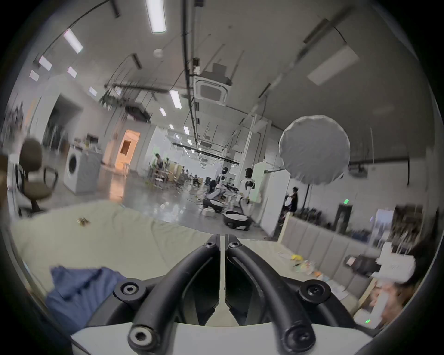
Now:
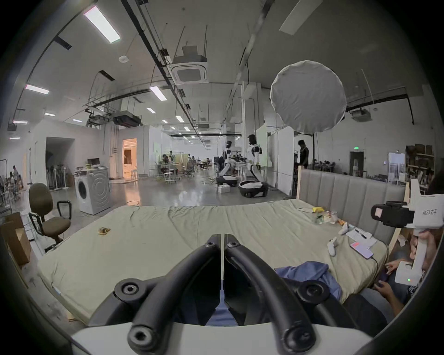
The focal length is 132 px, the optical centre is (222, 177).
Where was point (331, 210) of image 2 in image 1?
[309, 259]
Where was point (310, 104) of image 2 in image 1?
[315, 162]
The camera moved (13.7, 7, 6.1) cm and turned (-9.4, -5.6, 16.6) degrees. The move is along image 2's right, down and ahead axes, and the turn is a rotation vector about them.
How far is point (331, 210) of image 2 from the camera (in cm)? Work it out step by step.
In image 1: (309, 259)
Lens distortion: too large to triangulate
Depth by eye ≈ 77.0 cm
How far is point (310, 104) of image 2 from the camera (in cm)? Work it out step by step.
In image 1: (315, 162)
Lens distortion: too large to triangulate
Depth by eye ≈ 91.6 cm
